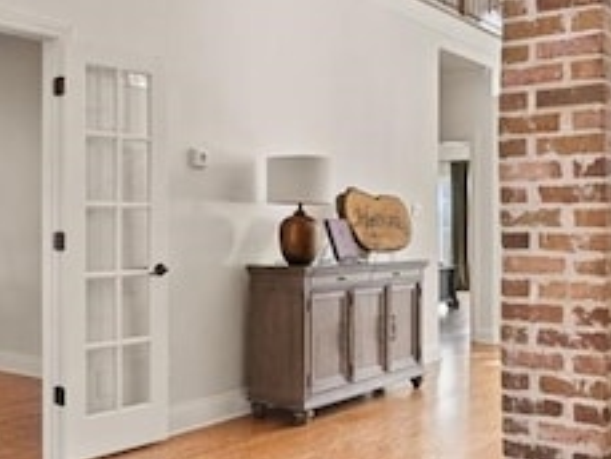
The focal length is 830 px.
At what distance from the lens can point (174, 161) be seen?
4.85 m

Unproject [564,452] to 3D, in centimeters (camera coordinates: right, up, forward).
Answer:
(77, -66, 242)

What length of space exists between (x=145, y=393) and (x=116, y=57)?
6.03 feet

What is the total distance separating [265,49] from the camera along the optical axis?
17.9 feet

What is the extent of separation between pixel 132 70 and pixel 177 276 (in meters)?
1.21

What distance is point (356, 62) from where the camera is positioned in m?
6.29

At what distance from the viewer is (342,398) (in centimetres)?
531

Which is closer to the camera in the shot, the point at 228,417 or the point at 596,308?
the point at 596,308

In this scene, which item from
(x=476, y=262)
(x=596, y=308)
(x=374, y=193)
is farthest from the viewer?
(x=476, y=262)

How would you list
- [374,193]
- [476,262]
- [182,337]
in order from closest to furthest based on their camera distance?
[182,337], [374,193], [476,262]

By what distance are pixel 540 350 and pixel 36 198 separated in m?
5.32

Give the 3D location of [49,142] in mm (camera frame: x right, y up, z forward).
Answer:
(-1289, 440, 4219)

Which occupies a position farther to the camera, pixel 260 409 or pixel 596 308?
pixel 260 409

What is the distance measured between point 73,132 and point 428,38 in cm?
396

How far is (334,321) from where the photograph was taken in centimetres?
529

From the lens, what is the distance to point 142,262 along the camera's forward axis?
15.1ft

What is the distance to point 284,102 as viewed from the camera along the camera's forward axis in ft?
18.4

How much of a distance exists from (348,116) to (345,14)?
0.76m

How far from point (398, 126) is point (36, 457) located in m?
3.86

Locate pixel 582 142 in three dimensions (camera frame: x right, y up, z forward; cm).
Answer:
(81, 25, 238)

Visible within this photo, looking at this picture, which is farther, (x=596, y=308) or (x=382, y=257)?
(x=382, y=257)

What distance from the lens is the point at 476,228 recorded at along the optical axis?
8788 mm

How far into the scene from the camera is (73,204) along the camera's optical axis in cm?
419
